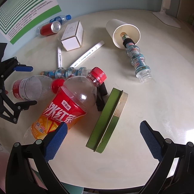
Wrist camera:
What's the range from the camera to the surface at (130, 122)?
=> 15.4cm
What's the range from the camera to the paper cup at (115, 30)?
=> 15.3cm
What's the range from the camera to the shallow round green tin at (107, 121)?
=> 11.0cm
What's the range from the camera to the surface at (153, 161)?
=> 11.9cm
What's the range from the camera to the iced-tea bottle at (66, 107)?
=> 12.7cm
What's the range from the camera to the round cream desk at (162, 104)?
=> 14.7cm
